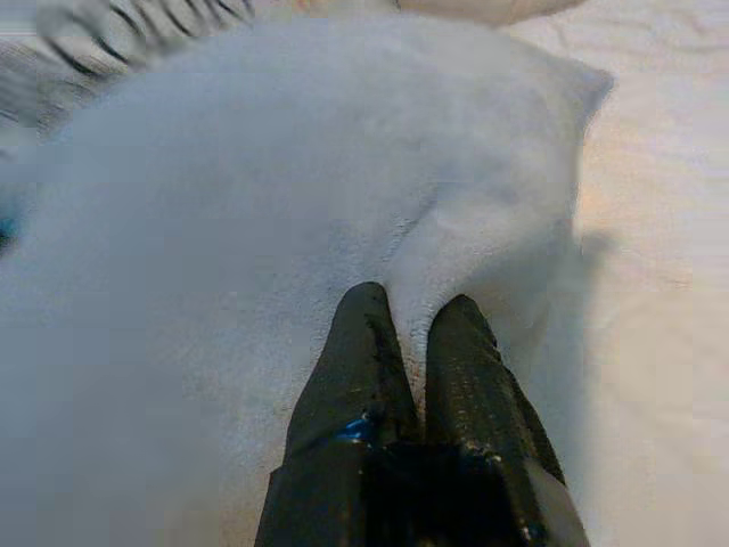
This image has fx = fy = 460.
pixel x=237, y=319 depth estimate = 100 mm
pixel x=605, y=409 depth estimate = 275 mm
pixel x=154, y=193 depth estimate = 118 mm
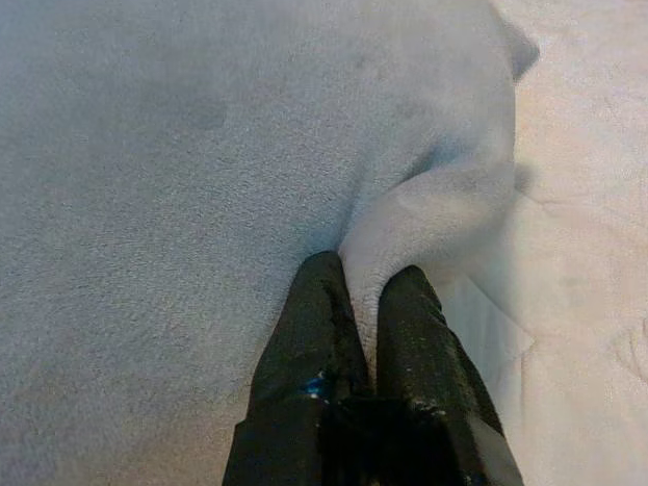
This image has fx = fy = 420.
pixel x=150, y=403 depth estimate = 78 mm
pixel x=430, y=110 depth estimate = 121 mm
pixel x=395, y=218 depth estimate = 93 mm
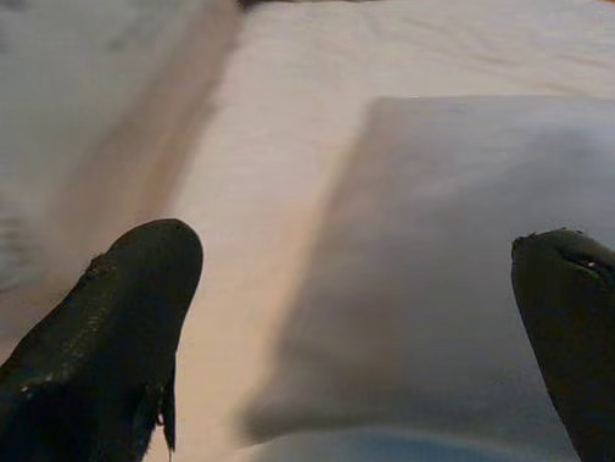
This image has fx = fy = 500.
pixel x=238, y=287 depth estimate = 369 mm
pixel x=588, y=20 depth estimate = 801 mm
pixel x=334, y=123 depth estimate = 575 mm
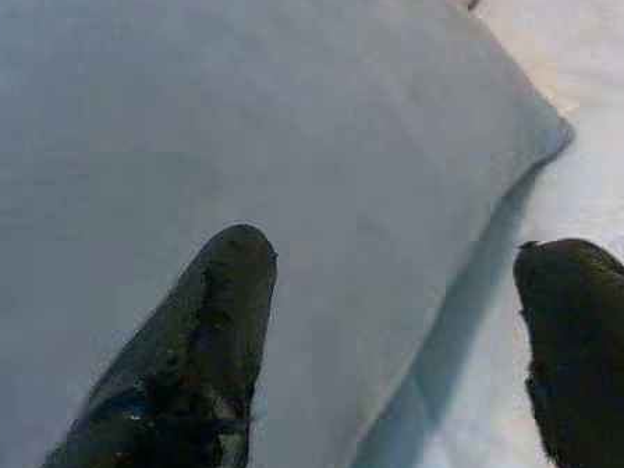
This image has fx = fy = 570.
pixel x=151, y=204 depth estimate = 187 mm
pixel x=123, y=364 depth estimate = 69 mm
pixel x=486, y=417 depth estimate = 233 mm
